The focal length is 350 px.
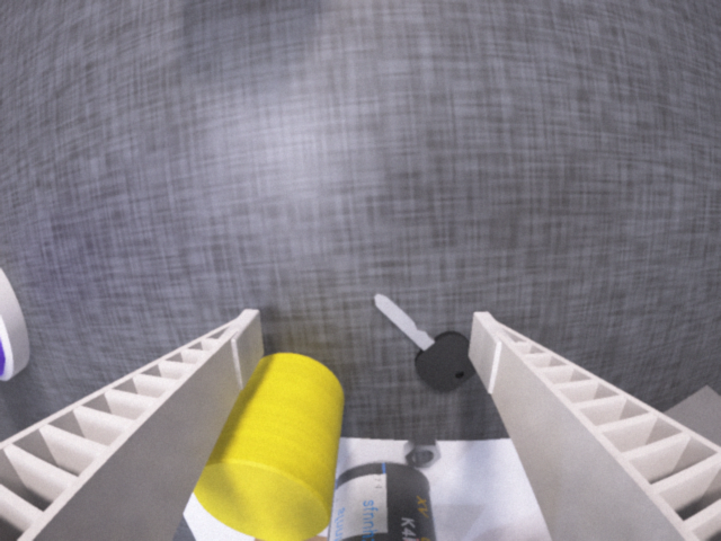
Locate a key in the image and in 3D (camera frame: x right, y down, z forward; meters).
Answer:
[433,352], at (0.030, 0.033, 0.138)

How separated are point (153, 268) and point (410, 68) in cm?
13.3

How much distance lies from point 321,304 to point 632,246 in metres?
0.14

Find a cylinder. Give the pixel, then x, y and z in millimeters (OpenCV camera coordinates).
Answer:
(277, 452), at (-24, 53, 90)

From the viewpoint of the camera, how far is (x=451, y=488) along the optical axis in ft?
0.55

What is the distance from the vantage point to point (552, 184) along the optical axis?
12.0 cm

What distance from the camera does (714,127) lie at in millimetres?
104

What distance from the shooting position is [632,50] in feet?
0.33

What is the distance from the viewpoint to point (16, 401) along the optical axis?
0.17 meters

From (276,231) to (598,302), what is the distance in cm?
14.4

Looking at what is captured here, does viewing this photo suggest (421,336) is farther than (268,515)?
Yes

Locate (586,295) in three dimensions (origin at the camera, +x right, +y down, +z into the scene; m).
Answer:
(0.101, 0.011, 0.133)

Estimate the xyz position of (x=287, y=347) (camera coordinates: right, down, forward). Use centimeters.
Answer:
(-3.1, 3.3, 14.3)

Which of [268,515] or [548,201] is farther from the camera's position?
[548,201]

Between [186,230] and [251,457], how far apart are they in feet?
0.30

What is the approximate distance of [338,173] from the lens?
12.2 cm

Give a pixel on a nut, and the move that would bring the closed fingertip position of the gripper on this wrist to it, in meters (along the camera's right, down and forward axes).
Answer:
(425, 455), offset (0.030, 0.069, 0.029)

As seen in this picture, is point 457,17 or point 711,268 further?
point 711,268

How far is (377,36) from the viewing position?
0.11 metres

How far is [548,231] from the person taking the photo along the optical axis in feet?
0.41
